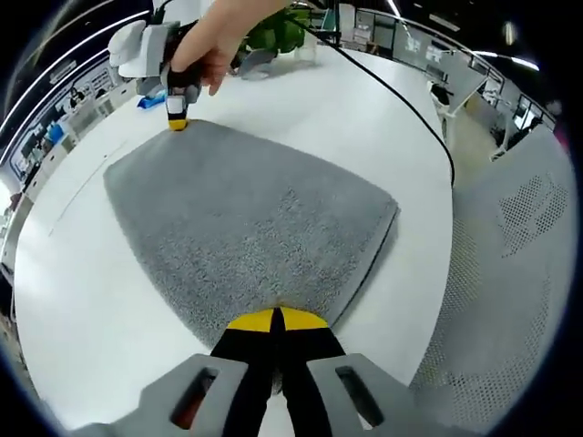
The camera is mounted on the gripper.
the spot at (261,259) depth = 0.124m
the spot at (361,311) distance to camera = 0.122m
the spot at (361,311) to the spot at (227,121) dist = 0.305m
